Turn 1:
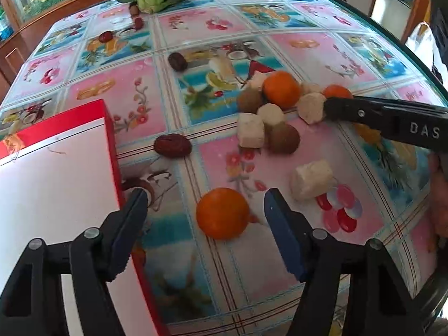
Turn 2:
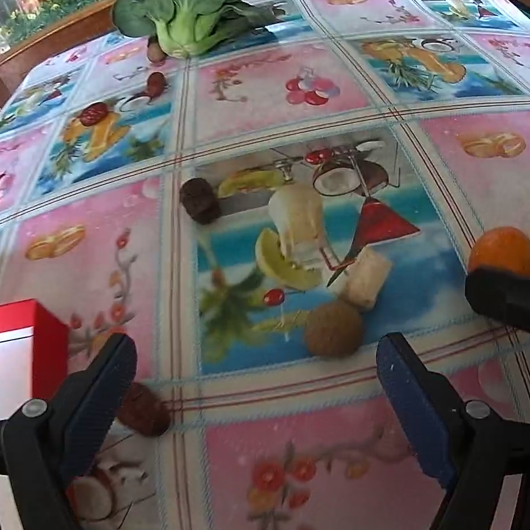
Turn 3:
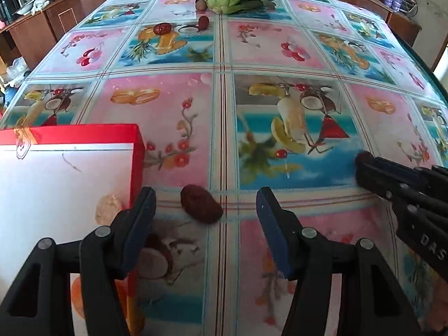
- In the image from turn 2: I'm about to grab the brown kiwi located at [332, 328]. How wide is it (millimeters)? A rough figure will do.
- 22 mm.
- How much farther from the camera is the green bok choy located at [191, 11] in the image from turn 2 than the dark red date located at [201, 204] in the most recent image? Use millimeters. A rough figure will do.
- 155 mm.
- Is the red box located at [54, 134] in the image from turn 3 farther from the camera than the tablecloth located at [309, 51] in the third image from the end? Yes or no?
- No.
